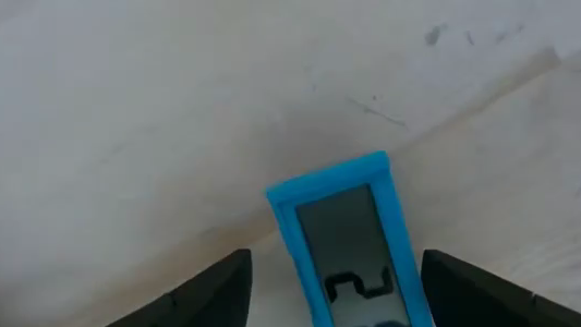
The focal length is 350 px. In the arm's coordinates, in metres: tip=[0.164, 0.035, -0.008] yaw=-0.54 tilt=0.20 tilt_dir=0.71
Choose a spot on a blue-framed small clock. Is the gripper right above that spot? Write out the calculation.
Blue-framed small clock: at (336, 205)
Going straight down, the gripper lands at: (336, 262)
Offset right in the image ≈ -0.002 m
Offset up in the image ≈ 0.019 m
Image right, in the arm's axes = (cos(yaw), sin(yaw)) = (cos(-0.54), sin(-0.54)) = (0.858, -0.514)
Image up, in the arm's axes = (-sin(yaw), cos(yaw)) = (0.514, 0.858)
Move = offset right × image right + offset up × image up = -0.002 × (0.858, -0.514) + 0.019 × (0.514, 0.858) = (0.008, 0.017) m
Goal = tip + move = (0.164, 0.035) + (0.008, 0.017) = (0.172, 0.052) m
Length of the move = √(0.008² + 0.017²) = 0.019 m
Lined up (within 0.02 m)? 0.019 < 0.02, so yes
